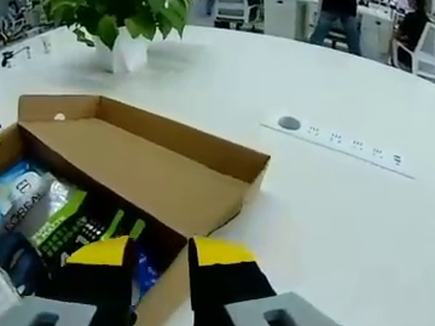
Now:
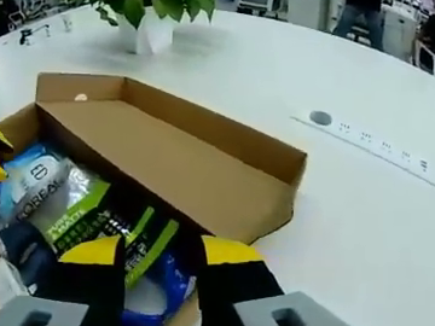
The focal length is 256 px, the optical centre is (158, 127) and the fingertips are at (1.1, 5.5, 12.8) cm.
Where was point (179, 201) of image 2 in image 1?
[147, 204]
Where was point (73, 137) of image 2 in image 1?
[53, 153]
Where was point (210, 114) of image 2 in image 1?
[179, 126]
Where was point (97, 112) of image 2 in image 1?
[75, 130]
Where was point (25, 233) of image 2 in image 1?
[13, 241]
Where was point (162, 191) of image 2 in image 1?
[132, 196]
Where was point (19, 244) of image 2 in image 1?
[8, 251]
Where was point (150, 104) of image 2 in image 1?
[123, 120]
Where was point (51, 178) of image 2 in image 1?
[34, 191]
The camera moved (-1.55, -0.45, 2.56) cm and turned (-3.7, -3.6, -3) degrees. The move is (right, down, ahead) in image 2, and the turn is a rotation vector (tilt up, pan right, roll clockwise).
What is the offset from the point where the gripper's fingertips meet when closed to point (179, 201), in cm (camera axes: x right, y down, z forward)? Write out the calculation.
Match in image 1: (147, 204)
Lens distortion: too large to triangulate
Depth ≈ 17.1 cm
Right of the camera ≈ 1.4 cm
Down from the camera ≈ 5.1 cm
Offset = (right, down, depth) − fingertips = (1.4, 5.1, 17.1) − (1.1, 5.5, 12.8) = (0.3, -0.4, 4.3) cm
Between the fingers? no
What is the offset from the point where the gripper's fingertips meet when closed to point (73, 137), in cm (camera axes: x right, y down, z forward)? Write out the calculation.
Match in image 1: (53, 153)
Lens distortion: small
Corrected for the turn = (53, 153) rotated by (3.7, 3.6, 3) degrees = (71, 131)
Disparity in y = 131 − 137 = -6 px, too small to triangulate
Depth ≈ 24.6 cm
Right of the camera ≈ -8.6 cm
Down from the camera ≈ 1.0 cm
Offset = (right, down, depth) − fingertips = (-8.6, 1.0, 24.6) − (1.1, 5.5, 12.8) = (-9.7, -4.5, 11.8) cm
Between the fingers? no
